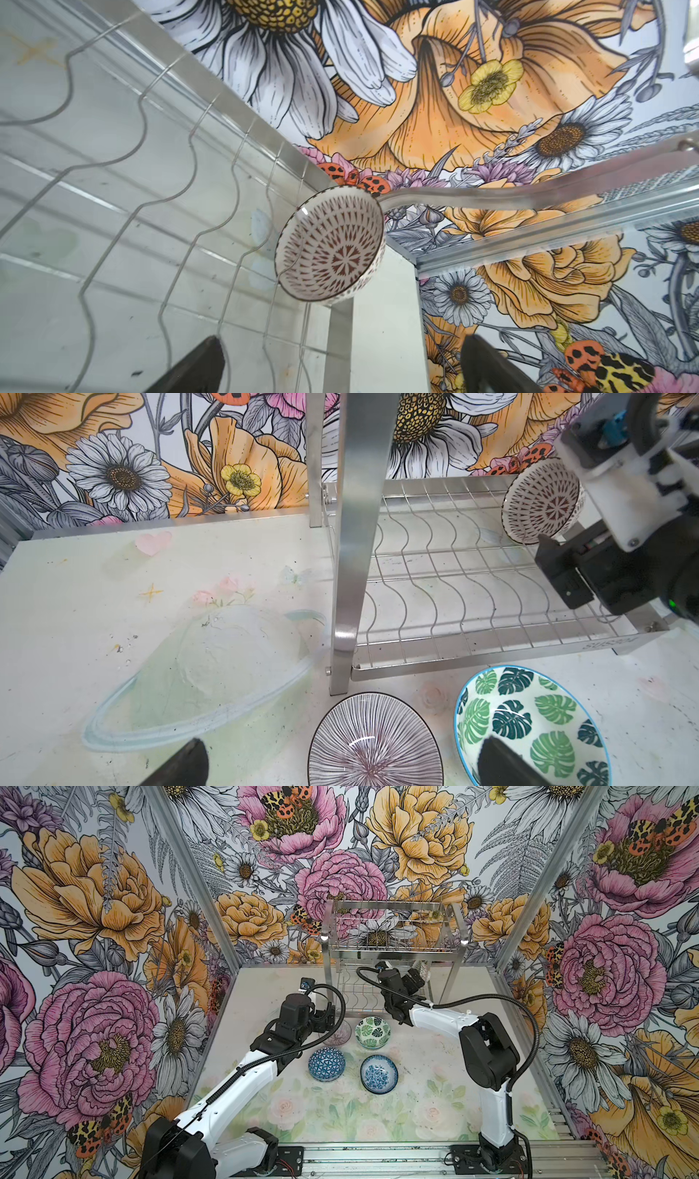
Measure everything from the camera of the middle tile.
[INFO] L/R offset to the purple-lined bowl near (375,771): 3.2 cm right.
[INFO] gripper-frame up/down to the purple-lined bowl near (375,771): 18.2 cm down.
